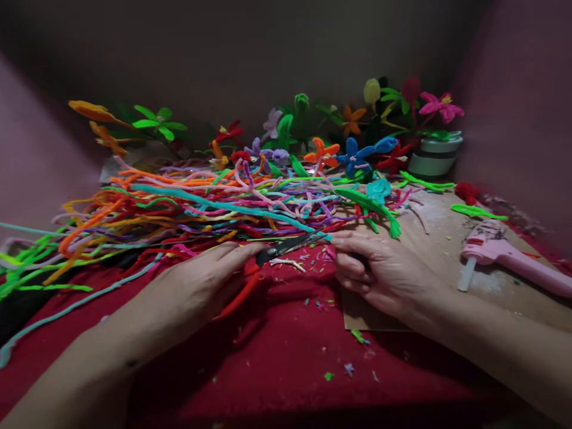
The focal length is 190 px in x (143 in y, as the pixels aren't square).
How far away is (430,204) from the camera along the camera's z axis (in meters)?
0.31

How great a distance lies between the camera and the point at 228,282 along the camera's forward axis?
0.570 ft

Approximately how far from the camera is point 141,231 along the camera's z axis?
0.32m

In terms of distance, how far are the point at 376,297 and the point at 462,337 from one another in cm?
6.2

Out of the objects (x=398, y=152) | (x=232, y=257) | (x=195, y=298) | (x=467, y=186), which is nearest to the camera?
(x=195, y=298)

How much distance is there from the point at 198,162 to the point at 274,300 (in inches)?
18.05

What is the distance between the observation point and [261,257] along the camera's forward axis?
0.637ft

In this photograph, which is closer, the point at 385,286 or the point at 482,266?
the point at 385,286

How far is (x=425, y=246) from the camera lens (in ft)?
0.79

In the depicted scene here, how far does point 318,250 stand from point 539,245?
0.30 metres

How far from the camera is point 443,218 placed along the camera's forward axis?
0.28 meters

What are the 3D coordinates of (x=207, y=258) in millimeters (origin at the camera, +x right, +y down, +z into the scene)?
(-70, 53, 180)

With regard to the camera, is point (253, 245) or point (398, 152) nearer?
point (253, 245)

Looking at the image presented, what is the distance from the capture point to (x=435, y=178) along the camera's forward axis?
382mm

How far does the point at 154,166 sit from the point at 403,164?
22.16 inches

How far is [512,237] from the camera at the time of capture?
23.2 centimetres

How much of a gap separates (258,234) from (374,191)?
0.21 m

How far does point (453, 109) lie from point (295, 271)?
43.5 centimetres

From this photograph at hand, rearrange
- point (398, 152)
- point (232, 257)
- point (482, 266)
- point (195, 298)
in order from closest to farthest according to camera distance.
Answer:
point (195, 298) → point (232, 257) → point (482, 266) → point (398, 152)

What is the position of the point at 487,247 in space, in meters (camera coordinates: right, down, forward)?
(0.238, 0.053, 0.200)

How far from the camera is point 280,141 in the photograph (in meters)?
0.38

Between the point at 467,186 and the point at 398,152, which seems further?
the point at 398,152

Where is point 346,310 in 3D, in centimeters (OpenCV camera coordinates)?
(6.6, 13.8, 19.8)
